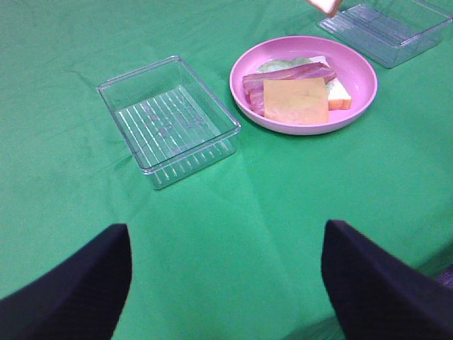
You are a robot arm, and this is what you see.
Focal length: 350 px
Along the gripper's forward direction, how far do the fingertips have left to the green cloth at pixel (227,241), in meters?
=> 0.226m
